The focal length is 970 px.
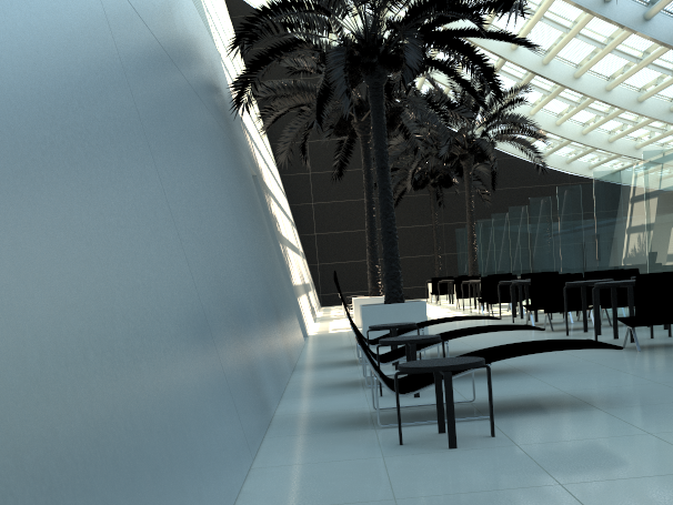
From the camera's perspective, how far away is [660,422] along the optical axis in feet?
20.1

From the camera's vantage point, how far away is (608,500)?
13.9 ft

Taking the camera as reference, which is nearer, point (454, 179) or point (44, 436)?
point (44, 436)

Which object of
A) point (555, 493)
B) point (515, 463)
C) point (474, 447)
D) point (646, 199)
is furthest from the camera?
point (646, 199)

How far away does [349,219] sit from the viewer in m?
40.1

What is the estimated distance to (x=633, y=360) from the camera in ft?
32.7

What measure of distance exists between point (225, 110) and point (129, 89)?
388 inches

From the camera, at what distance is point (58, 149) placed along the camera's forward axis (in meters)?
3.67

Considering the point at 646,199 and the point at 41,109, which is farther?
the point at 646,199

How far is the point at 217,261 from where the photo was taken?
24.9 ft

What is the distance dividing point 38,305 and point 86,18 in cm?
288

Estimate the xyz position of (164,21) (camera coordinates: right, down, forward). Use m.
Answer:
(-1.66, -2.21, 9.92)

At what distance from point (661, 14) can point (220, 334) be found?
1783 cm

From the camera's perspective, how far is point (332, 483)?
5106mm

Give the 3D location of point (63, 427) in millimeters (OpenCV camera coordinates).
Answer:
(-737, 475, 2615)

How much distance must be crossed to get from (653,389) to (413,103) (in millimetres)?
12595

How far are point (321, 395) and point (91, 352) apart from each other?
6125 millimetres

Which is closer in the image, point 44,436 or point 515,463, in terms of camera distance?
point 44,436

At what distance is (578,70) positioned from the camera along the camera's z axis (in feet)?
88.9

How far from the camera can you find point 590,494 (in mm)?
4354

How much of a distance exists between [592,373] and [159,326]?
576 centimetres

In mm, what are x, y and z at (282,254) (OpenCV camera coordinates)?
(-1063, 71, 19502)

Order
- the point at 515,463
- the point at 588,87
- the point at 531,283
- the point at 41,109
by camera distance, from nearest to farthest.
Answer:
1. the point at 41,109
2. the point at 515,463
3. the point at 531,283
4. the point at 588,87
